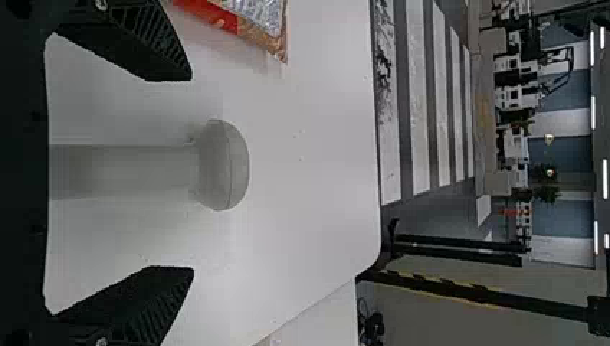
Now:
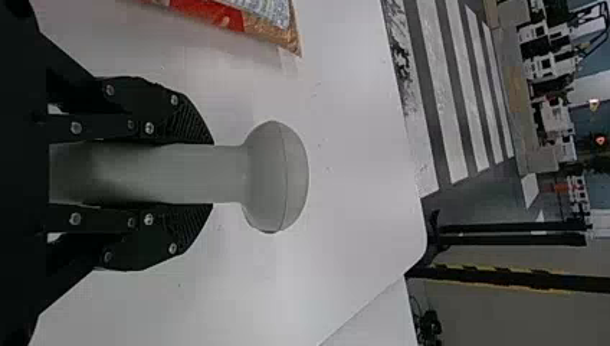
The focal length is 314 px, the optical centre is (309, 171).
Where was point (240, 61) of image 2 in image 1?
[230, 61]
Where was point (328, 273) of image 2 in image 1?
[285, 270]
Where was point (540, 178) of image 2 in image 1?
[493, 200]
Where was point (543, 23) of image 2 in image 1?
[517, 57]
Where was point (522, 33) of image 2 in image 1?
[498, 63]
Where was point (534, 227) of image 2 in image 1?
[480, 245]
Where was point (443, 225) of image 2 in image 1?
[400, 234]
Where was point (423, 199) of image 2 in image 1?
[384, 206]
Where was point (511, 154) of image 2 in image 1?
[471, 174]
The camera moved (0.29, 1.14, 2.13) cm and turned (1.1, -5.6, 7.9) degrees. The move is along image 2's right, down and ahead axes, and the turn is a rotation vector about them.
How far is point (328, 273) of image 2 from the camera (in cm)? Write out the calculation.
Same point in image 1: (285, 270)
Lens distortion: small
Without the rotation = (285, 270) rotated by (-1.1, 5.6, -7.9) degrees = (330, 277)
Parallax in y = 277 - 273 = 4 px, too small to triangulate
Depth by eye ≈ 33.8 cm
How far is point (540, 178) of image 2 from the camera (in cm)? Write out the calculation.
Same point in image 1: (493, 200)
Lens distortion: small
Without the rotation = (493, 200) rotated by (-1.1, 5.6, -7.9) degrees = (540, 179)
Parallax in y = 179 - 178 = 1 px, too small to triangulate
Depth by eye ≈ 749.5 cm
